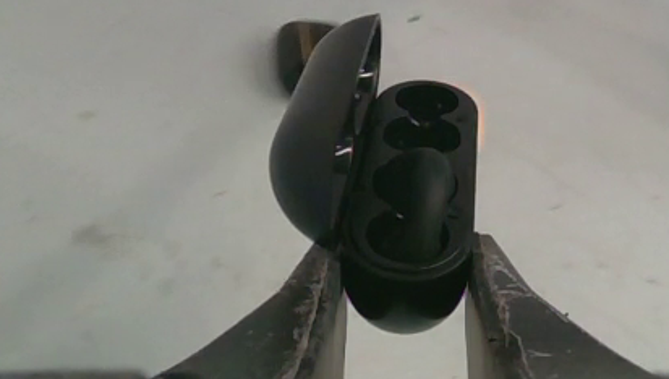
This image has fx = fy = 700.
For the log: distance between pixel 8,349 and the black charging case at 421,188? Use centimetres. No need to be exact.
20 centimetres.
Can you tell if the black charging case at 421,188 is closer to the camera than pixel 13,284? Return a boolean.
True
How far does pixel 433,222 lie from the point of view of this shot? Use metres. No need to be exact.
0.12 metres.
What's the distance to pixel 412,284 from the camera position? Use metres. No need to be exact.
0.12 metres.
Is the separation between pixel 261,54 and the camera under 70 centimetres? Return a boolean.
True
